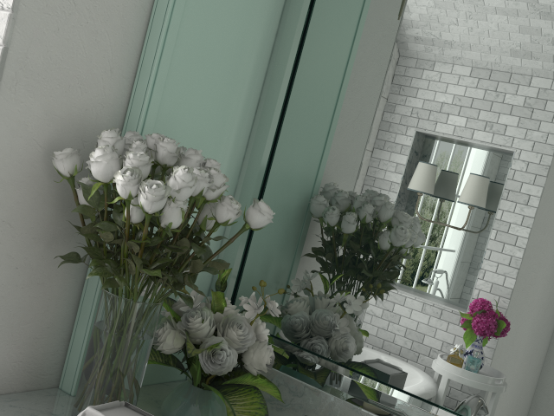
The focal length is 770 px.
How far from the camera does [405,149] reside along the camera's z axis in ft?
6.09

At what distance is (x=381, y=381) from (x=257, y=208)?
56 centimetres

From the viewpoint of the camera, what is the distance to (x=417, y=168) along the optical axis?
6.03ft

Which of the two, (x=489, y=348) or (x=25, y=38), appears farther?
(x=489, y=348)

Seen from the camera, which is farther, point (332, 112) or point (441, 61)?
point (332, 112)

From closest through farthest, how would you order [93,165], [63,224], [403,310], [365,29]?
[93,165], [63,224], [403,310], [365,29]

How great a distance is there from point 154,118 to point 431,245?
71 centimetres

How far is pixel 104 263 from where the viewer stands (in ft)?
4.94

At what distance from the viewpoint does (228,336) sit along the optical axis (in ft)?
5.62

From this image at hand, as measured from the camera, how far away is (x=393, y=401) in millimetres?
1797

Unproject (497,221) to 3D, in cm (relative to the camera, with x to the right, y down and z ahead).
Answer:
(49, 3, 173)

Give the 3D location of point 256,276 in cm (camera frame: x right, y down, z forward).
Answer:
(-5, 18, 205)

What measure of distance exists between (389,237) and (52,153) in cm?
81

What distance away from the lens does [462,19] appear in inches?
71.4

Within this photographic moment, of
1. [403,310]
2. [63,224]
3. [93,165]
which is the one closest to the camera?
[93,165]

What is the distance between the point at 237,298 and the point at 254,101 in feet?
1.74

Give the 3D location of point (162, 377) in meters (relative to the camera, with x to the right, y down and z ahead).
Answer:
(-0.31, 0.45, 2.03)

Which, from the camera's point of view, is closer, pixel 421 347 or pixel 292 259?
pixel 421 347

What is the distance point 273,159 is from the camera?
2.05 meters

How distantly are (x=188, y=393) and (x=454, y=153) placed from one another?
0.83 metres

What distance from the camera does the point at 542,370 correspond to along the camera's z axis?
1647mm

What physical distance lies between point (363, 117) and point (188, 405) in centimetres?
82

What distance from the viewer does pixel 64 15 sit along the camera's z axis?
1.55 meters
